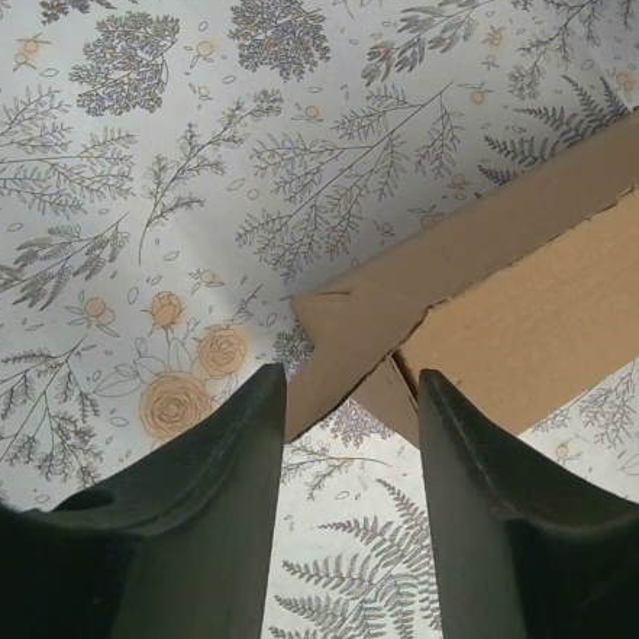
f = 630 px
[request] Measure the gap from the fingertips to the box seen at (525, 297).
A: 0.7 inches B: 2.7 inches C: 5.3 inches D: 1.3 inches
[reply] B: 2.7 inches
